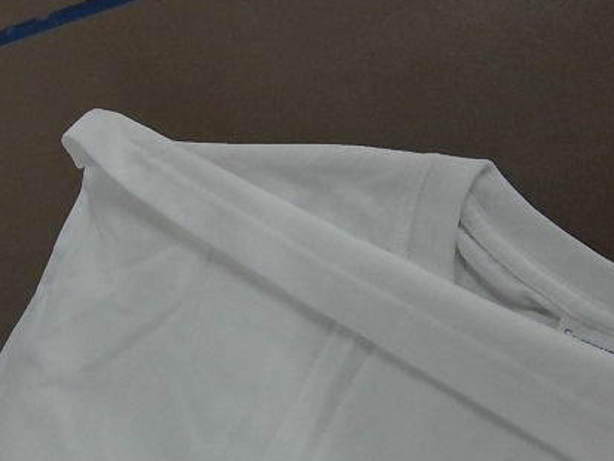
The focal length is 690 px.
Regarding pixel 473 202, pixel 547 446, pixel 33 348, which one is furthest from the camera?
pixel 33 348

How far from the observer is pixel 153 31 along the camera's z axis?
14.45 inches

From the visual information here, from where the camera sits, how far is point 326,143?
33.4 cm

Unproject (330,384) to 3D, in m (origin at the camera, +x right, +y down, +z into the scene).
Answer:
(0.011, 0.069, 0.310)

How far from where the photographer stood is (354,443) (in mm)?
304

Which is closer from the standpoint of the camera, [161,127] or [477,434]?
[477,434]

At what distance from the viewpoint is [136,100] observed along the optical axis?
361 millimetres

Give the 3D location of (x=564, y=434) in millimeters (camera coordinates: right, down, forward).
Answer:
(103, 83, 284)

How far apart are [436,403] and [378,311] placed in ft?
0.152

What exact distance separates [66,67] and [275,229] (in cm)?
15.8

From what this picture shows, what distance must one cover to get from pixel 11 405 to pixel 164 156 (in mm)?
147

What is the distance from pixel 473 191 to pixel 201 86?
0.146 meters

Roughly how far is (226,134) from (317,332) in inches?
4.31

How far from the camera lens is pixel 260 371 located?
31.6 cm

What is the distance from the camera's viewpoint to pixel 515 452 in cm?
28.9

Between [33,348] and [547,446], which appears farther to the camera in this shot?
[33,348]

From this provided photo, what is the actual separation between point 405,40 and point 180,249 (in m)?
0.149

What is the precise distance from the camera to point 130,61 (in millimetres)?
367

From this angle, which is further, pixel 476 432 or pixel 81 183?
pixel 81 183

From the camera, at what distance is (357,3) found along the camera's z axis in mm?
346

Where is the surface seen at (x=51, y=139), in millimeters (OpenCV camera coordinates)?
(-140, -50, 369)

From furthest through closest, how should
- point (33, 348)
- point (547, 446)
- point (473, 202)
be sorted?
point (33, 348) → point (473, 202) → point (547, 446)

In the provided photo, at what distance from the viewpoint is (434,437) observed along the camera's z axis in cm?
29.7
